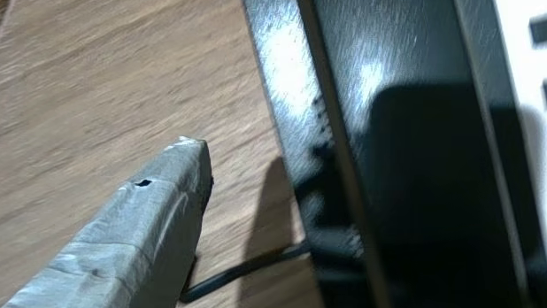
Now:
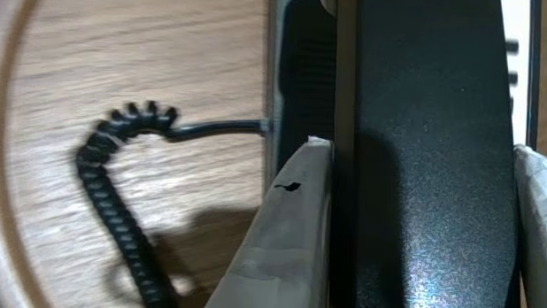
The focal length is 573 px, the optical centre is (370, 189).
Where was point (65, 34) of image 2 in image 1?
[16, 155]
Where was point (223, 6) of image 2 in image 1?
[214, 49]
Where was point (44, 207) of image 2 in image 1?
out of view
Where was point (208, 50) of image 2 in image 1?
[208, 122]
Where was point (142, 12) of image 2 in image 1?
[106, 94]
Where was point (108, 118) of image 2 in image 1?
hidden
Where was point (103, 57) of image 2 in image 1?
[70, 173]
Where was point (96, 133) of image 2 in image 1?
hidden
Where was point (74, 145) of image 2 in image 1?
hidden
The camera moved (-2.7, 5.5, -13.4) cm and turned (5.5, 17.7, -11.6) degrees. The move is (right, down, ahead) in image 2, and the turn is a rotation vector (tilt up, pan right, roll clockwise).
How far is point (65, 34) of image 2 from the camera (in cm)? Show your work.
Same point in image 1: (16, 155)
Lens distortion: small
With the camera's turn undone = (16, 155) rotated by (-5.5, -17.7, 11.6) degrees = (-278, 96)
Shift in x = -278 − 65 = -343 px
Pixels from centre = -278 − 370 = -648 px
Depth = (focal length × move right − pixels from centre × move ahead) ÷ shift = (573 × (-2.7) − (-648) × (-13.4)) ÷ (-343) = (-1547.1 − 8683.2) ÷ (-343) = -10230.3 ÷ (-343) = 29.8 cm
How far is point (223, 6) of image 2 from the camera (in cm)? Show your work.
Same point in image 1: (214, 49)
Lens distortion: small
With the camera's turn undone = (214, 49) rotated by (-5.5, -17.7, 11.6) degrees = (38, 40)
Shift in x = 38 − 223 = -185 px
Pixels from centre = 38 − 370 = -332 px
Depth = (focal length × move right − pixels from centre × move ahead) ÷ shift = (573 × (-2.7) − (-332) × (-13.4)) ÷ (-185) = (-1547.1 − 4448.8) ÷ (-185) = -5995.9 ÷ (-185) = 32.4 cm
